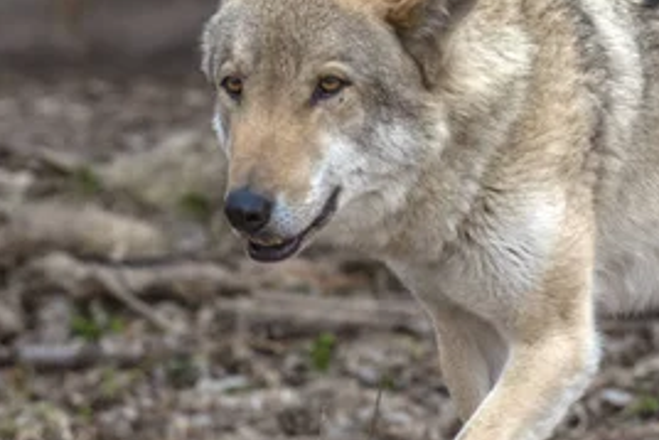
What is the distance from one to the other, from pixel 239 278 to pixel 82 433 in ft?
6.54

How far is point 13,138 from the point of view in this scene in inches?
700

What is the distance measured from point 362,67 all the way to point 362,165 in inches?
7.9

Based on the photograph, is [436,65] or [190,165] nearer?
[436,65]

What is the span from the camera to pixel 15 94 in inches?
795

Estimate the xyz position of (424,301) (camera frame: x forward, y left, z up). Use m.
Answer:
(8.97, -0.21, -0.18)

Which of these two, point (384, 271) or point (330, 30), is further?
point (384, 271)

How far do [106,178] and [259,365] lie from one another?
6.23 feet

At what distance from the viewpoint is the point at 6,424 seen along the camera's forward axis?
13.2 m

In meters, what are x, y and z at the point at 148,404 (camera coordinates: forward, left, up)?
(13.77, 0.60, -0.61)

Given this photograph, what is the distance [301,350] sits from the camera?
1452 centimetres

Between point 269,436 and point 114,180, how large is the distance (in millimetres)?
2866

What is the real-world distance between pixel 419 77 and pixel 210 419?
17.2 feet

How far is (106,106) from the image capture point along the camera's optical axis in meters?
19.5

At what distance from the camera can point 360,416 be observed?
13.6 metres

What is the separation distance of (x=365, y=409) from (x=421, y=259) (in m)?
5.13

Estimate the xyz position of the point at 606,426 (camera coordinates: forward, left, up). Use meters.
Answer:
(13.52, -0.90, -0.68)

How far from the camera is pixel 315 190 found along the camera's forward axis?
317 inches

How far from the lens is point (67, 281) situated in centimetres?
1490

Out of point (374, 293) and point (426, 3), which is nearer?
point (426, 3)

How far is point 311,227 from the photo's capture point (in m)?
8.12
